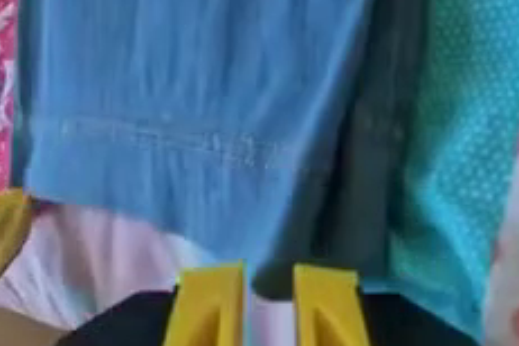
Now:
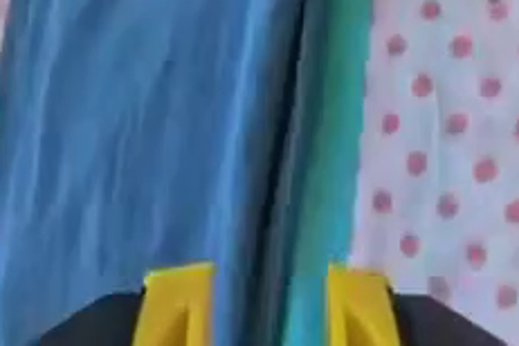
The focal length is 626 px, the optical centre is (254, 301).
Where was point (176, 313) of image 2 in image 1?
moved
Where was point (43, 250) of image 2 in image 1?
out of view
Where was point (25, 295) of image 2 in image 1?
out of view
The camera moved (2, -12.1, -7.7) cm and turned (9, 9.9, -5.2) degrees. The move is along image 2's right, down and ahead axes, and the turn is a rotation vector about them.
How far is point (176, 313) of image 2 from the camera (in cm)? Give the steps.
In image 1: it moved, so can't triangulate
Estimated depth ≈ 10.4 cm
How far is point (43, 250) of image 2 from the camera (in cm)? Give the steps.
In image 1: out of view, so can't triangulate
Estimated depth ≈ 32.1 cm
